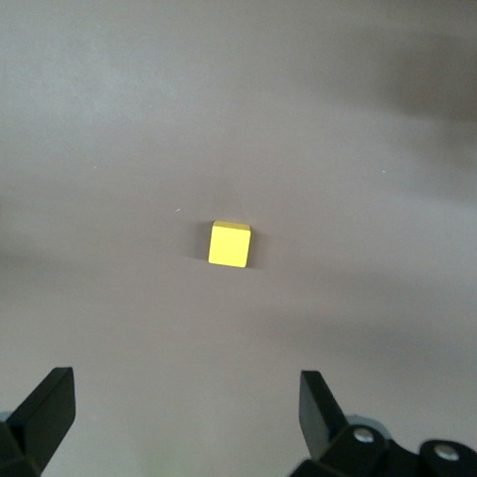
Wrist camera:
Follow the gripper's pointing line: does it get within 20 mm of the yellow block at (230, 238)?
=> no
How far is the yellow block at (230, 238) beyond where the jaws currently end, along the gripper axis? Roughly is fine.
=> 34 cm
